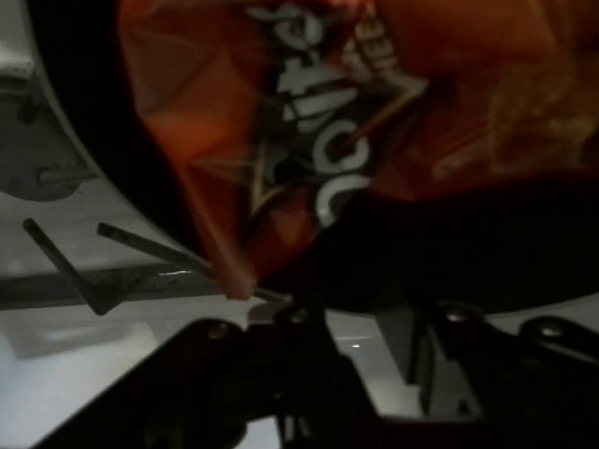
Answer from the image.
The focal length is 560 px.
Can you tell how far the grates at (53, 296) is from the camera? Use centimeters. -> I'd estimate 36.4 centimeters.
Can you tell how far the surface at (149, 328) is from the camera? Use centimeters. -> I'd estimate 37.2 centimeters.
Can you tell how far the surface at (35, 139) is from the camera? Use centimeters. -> I'd estimate 26.0 centimeters.
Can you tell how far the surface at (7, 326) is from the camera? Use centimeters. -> I'd estimate 39.4 centimeters.
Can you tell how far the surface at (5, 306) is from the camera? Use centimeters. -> I'd estimate 37.4 centimeters.
